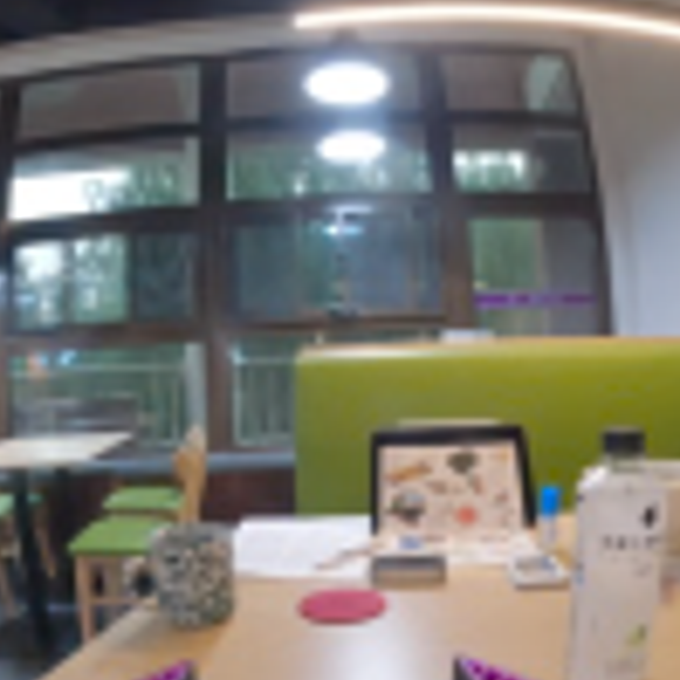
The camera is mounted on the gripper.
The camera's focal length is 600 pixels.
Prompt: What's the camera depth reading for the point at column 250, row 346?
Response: 3.14 m

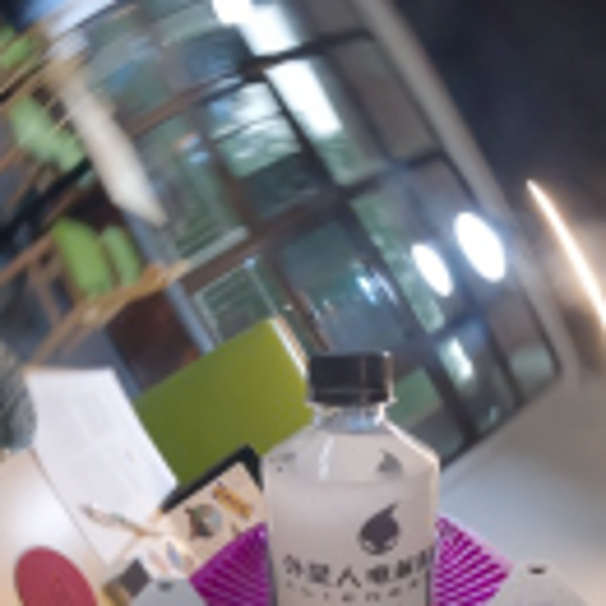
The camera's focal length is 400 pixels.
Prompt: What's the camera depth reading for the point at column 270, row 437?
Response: 1.06 m

